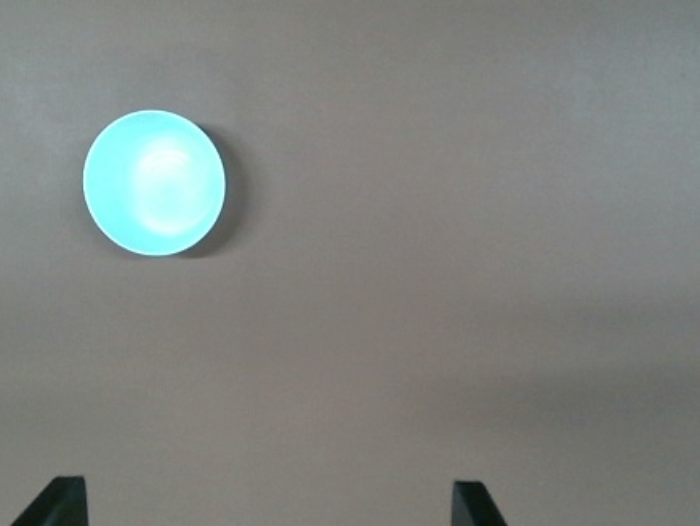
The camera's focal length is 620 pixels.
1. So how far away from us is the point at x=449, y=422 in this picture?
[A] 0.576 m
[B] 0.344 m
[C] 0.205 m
A
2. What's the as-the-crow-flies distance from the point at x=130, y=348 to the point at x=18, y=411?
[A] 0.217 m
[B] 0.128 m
B
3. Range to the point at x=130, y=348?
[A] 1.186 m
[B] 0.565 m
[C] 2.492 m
B
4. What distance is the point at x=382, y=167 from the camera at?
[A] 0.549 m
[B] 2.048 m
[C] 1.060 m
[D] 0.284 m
A
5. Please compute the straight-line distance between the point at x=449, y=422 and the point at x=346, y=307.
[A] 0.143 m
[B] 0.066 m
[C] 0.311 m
A
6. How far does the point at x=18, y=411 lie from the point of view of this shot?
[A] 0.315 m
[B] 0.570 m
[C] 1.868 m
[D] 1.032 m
B
